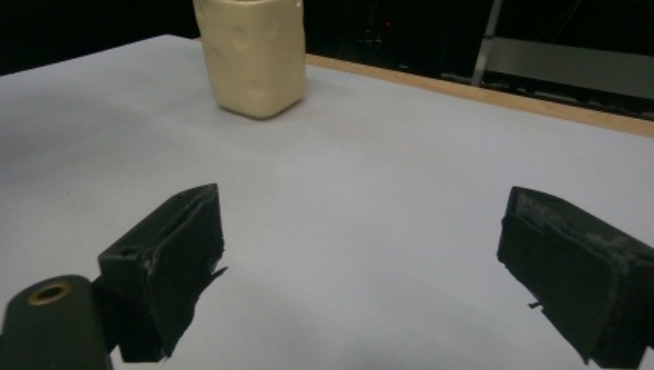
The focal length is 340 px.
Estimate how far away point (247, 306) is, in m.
0.18
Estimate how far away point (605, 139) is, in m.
0.31
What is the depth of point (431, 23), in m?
1.62
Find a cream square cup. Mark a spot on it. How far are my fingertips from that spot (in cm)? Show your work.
Where the fingertips would meet: pixel (353, 204), depth: about 11.2 cm
Cream square cup: pixel (250, 53), depth: about 29.9 cm
Forward = object depth - fingertip depth = 29.9 - 11.2 = 18.7 cm
Right of the fingertips: about -7.7 cm
Down from the fingertips: about -12.4 cm
Straight-line distance = sqrt(forward^2 + right^2 + down^2) = sqrt(18.7^2 + (-7.7)^2 + (-12.4)^2) = 23.7 cm
